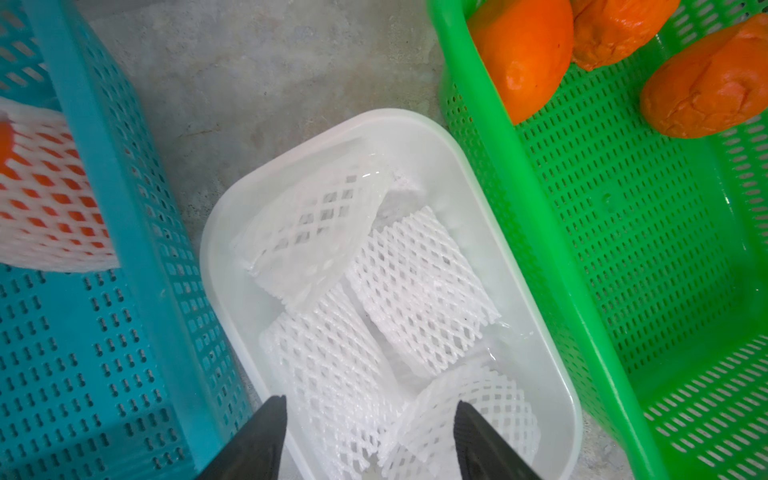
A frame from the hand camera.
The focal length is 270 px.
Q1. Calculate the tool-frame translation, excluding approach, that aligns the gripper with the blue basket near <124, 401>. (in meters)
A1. 0.179 to the left; 0.088 down

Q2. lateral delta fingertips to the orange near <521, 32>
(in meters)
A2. 0.083 to the right

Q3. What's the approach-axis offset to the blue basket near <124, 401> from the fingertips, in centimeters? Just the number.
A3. 6.4

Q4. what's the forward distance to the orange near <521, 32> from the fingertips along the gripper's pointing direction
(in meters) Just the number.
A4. 0.124

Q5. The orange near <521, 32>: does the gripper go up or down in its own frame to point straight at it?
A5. up

